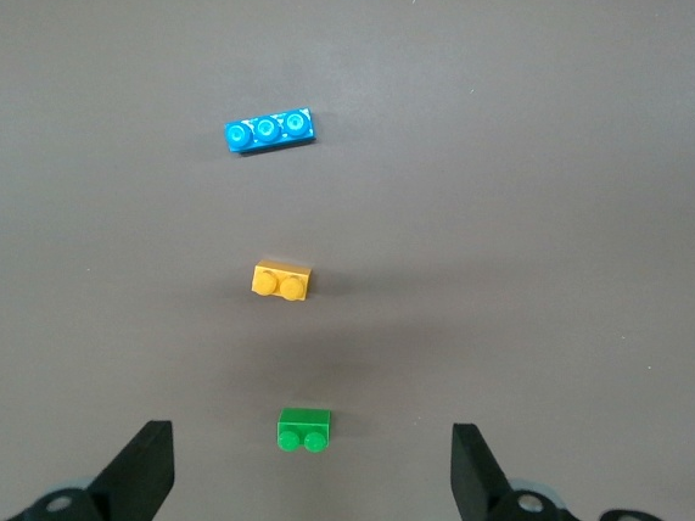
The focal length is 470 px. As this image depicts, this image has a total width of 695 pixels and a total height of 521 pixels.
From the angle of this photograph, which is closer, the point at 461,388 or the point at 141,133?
the point at 141,133

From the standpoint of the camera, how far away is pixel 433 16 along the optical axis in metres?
0.524

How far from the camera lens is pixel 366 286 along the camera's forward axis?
58.7cm

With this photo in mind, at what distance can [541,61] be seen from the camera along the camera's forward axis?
535mm

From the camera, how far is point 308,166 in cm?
55.6

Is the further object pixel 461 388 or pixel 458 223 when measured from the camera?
pixel 461 388

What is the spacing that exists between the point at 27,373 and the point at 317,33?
56.0cm

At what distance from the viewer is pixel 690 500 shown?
647 mm

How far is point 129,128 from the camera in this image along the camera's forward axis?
0.546 metres

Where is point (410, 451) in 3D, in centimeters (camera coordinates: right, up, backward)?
(8.5, -25.4, -63.2)

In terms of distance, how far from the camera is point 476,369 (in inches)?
23.98

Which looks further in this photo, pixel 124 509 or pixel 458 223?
pixel 458 223

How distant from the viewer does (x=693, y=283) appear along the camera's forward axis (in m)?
0.587

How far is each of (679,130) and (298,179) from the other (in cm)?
45.3

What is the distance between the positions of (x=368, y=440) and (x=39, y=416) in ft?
1.430

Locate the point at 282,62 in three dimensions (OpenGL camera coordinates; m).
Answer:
(-0.074, 0.226, -0.533)

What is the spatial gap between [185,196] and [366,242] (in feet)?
0.738

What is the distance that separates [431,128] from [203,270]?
1.061 feet

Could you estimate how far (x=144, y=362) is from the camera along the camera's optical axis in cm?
60.4

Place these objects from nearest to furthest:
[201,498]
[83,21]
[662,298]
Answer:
1. [83,21]
2. [662,298]
3. [201,498]

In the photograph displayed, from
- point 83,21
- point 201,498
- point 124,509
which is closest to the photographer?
point 124,509

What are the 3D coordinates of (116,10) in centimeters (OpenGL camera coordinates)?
(-26.0, 28.1, -52.1)

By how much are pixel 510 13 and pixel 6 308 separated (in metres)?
0.704
